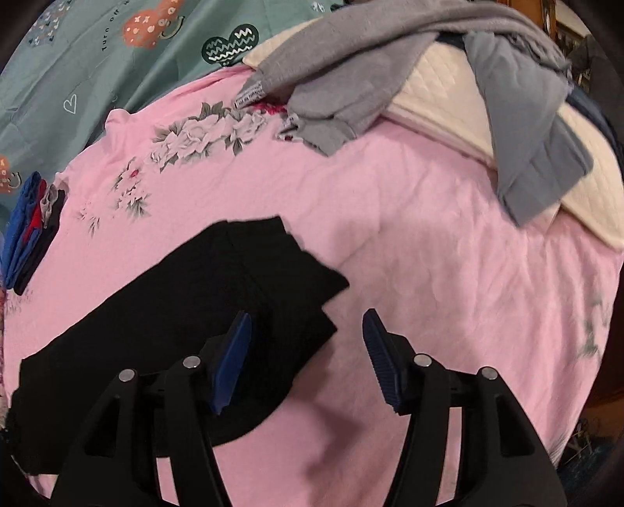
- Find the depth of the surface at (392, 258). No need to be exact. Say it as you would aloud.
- Seventeen centimetres
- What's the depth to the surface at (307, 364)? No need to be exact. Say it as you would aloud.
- Thirteen centimetres
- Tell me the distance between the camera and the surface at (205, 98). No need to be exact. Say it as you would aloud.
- Thirty-four centimetres
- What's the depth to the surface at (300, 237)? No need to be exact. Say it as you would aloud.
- Nineteen centimetres
